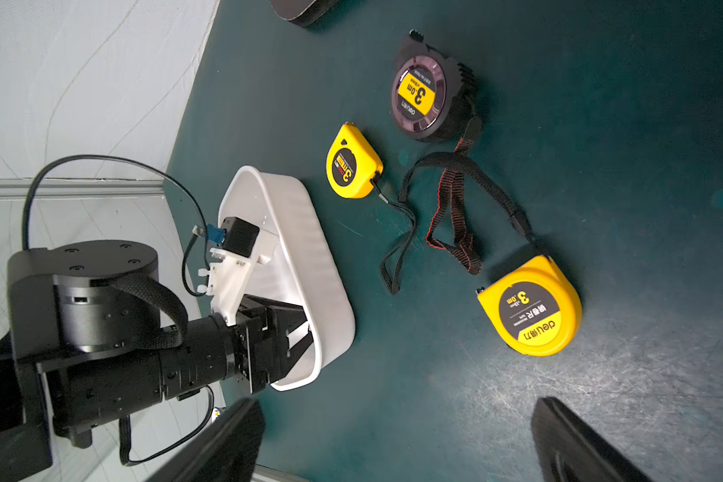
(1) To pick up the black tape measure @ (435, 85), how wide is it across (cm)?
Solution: 6.4 cm
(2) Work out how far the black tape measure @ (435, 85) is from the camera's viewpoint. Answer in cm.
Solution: 20.2 cm
